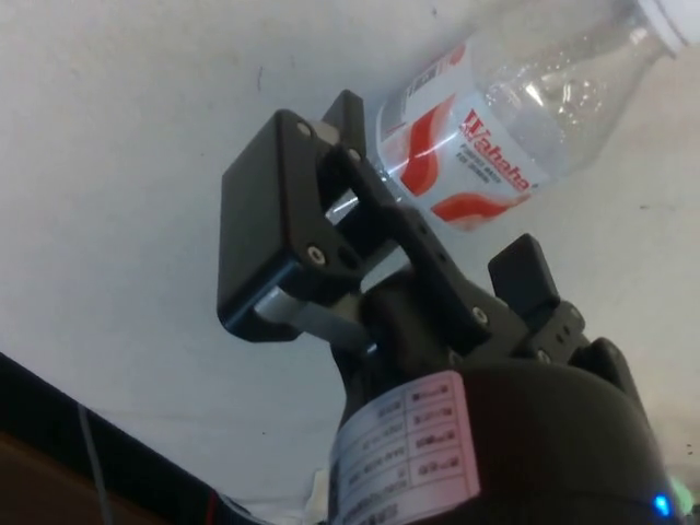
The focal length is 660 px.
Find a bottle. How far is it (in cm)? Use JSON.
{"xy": [518, 108], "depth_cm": 23.6}
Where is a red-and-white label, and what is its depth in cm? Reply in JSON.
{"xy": [443, 144], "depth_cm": 24.9}
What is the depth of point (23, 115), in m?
0.320
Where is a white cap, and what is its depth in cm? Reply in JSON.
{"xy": [674, 19], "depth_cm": 21.7}
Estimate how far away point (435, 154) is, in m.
0.252
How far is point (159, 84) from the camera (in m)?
0.303
